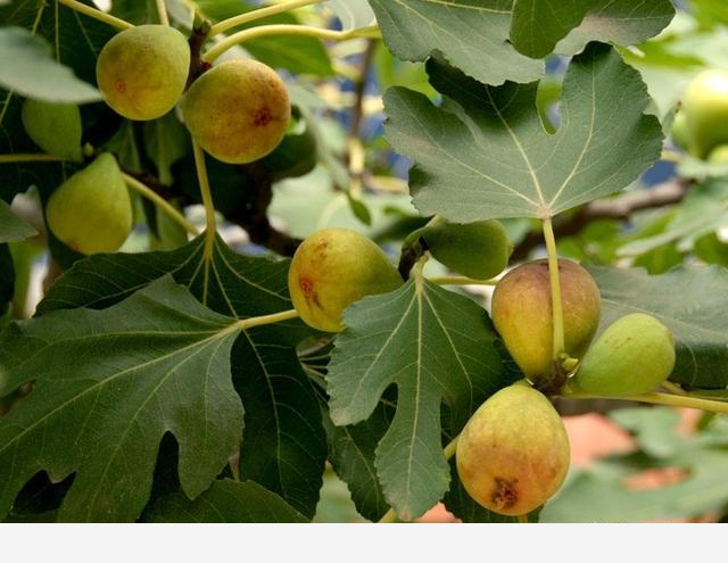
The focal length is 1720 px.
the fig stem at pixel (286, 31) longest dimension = 8 cm.
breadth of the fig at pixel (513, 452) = 5 cm.
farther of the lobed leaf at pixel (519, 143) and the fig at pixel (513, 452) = The lobed leaf.
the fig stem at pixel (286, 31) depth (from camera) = 83 cm.
